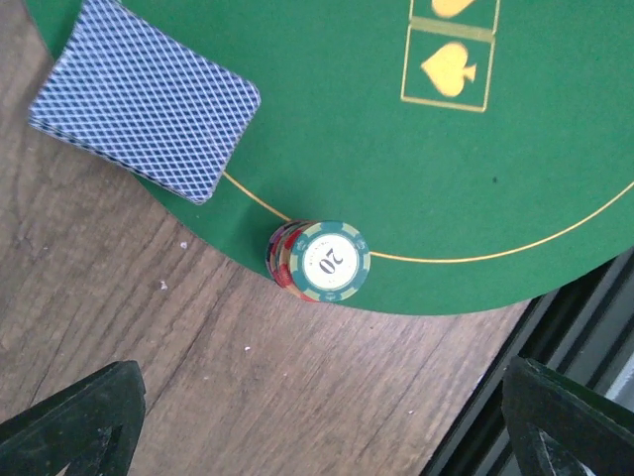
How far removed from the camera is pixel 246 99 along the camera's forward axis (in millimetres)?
186

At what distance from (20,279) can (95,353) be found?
5.7 centimetres

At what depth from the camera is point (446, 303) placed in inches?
9.99

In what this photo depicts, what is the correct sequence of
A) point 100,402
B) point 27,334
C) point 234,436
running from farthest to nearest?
1. point 234,436
2. point 27,334
3. point 100,402

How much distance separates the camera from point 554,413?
0.074 metres

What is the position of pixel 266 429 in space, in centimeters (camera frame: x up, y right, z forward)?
(-12.0, -3.5, 24.7)

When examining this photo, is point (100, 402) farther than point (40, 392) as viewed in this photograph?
No

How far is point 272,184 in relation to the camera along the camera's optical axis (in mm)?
225

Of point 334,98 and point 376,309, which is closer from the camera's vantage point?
point 334,98

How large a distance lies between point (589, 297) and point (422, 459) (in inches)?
6.50

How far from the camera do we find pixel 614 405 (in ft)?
0.222

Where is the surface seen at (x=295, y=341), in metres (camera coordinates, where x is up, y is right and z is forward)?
(-0.062, -0.016, 0.242)

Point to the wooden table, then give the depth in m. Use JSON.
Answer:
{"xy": [149, 347], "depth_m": 0.227}

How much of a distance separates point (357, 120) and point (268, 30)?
6.9cm

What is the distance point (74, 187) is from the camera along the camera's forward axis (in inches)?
8.23

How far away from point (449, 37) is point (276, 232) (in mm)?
155

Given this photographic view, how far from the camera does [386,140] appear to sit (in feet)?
0.762

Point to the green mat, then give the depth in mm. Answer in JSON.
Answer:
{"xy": [396, 169], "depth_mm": 236}

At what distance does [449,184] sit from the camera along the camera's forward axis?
24.3 centimetres
